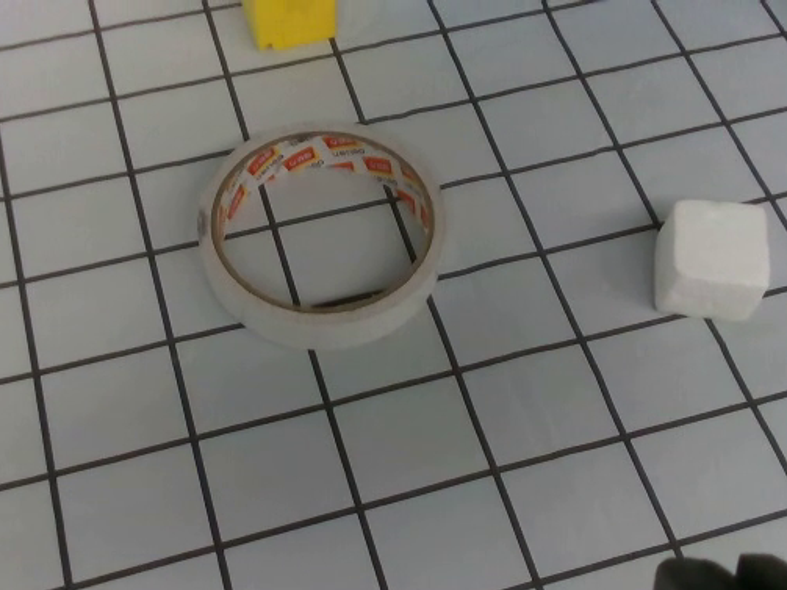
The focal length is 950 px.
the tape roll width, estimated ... 0.093 metres
